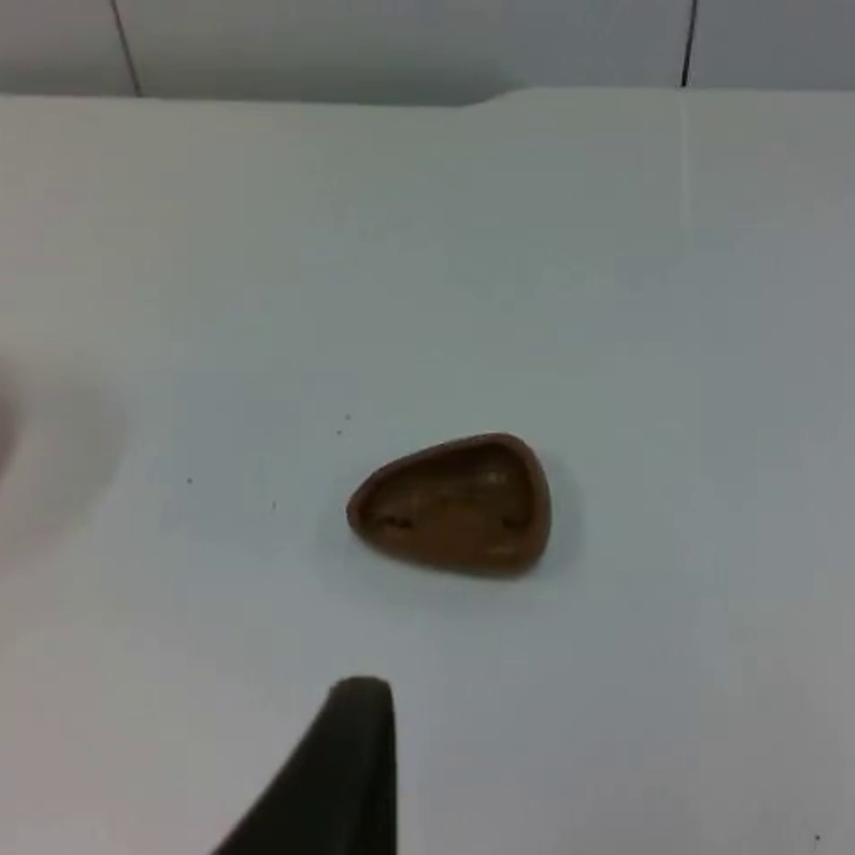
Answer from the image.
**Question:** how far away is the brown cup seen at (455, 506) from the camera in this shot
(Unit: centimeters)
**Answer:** It's roughly 51 cm from the lens.

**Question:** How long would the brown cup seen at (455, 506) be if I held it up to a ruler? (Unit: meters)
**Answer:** Somewhere around 0.09 m.

